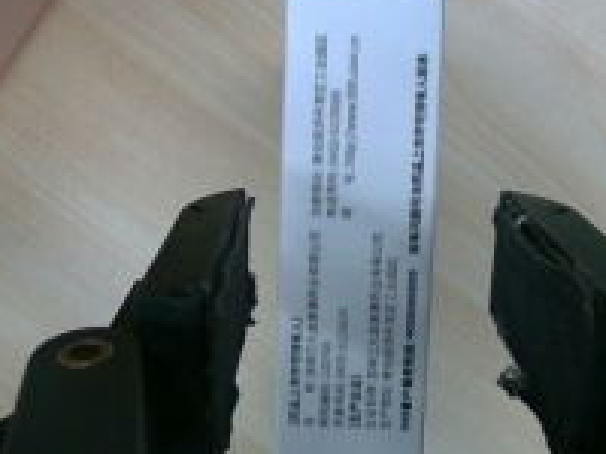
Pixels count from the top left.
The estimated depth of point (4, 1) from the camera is 17.9 centimeters.
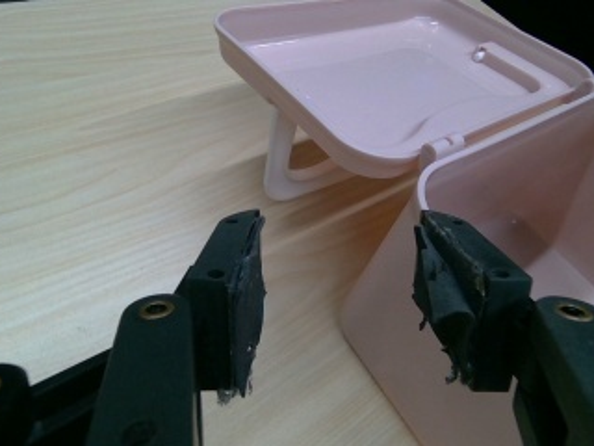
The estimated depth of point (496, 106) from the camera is 24.0 centimeters.
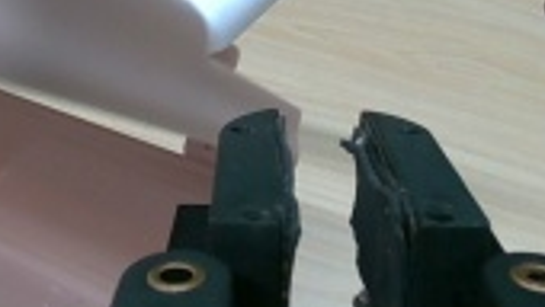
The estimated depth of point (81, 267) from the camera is 35.0 centimeters.
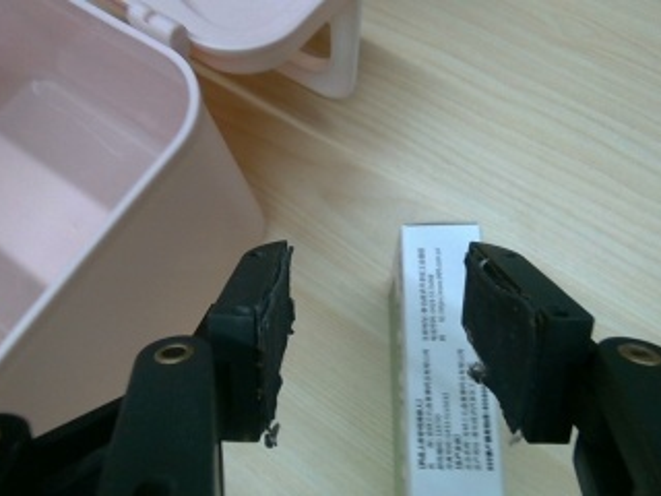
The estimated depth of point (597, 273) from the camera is 24.2 centimeters.
